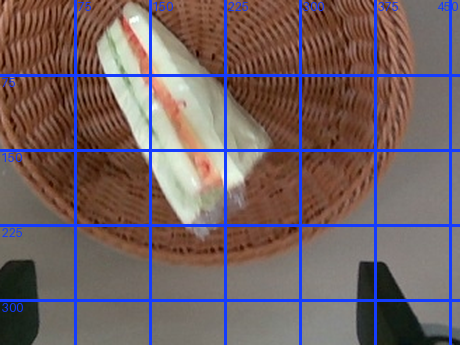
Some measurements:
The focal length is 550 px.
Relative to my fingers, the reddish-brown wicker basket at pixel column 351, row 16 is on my right.
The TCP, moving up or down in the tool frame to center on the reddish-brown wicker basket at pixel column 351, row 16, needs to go 7.0 centimeters up.
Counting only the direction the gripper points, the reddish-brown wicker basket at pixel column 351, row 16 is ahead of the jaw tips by 23.0 centimeters.
